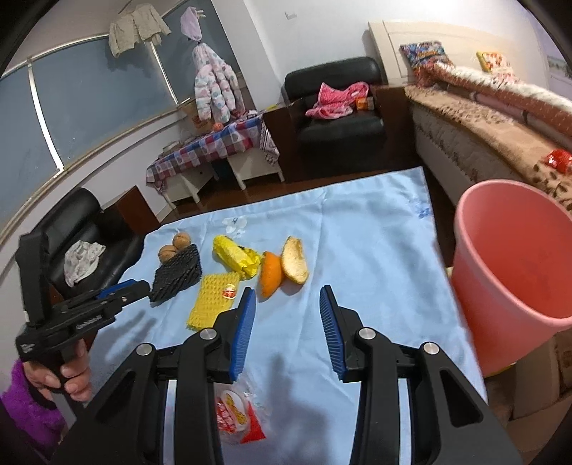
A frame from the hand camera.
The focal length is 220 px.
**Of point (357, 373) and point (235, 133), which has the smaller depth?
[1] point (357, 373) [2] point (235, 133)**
1

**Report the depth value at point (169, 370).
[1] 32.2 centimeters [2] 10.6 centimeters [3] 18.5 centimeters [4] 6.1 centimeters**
4

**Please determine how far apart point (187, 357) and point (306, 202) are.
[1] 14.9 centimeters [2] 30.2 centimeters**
2

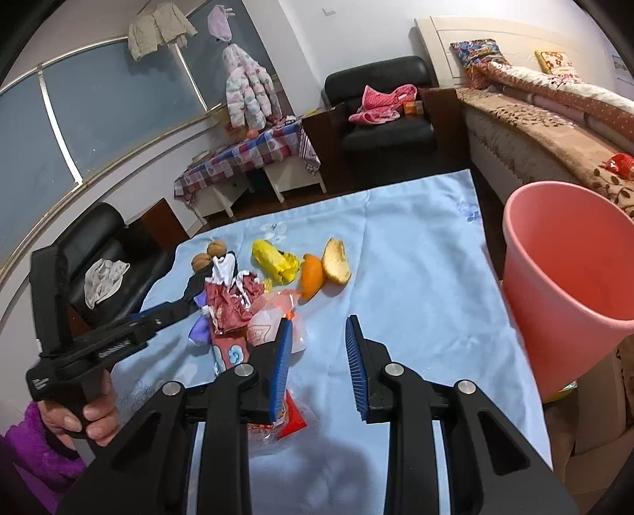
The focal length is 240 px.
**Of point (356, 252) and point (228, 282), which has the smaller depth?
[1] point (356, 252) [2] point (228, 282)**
2

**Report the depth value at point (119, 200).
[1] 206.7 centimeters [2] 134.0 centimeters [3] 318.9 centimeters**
2

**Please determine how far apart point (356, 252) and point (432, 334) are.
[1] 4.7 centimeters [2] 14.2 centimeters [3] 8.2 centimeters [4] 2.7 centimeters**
2

